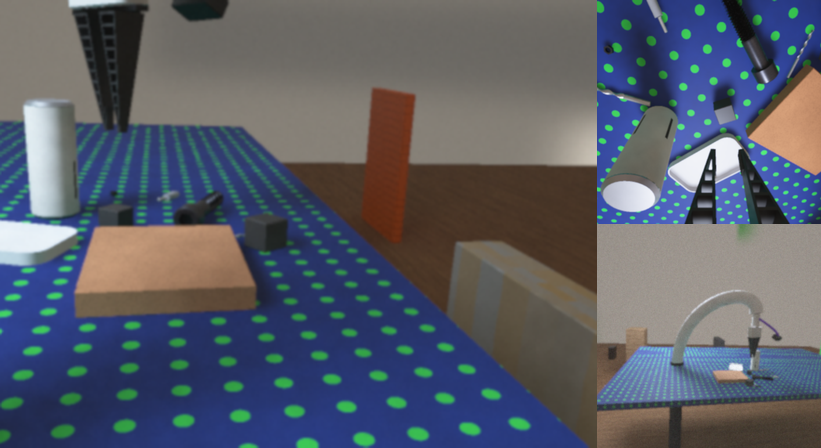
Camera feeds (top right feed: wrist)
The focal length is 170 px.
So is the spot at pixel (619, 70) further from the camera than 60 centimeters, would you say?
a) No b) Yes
a)
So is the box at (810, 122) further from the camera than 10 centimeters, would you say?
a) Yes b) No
a)
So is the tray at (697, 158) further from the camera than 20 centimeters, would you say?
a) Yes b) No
a)
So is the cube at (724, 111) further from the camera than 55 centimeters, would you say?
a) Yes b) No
b)
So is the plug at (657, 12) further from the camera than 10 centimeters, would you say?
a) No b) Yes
b)
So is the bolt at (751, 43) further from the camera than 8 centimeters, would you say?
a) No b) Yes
b)
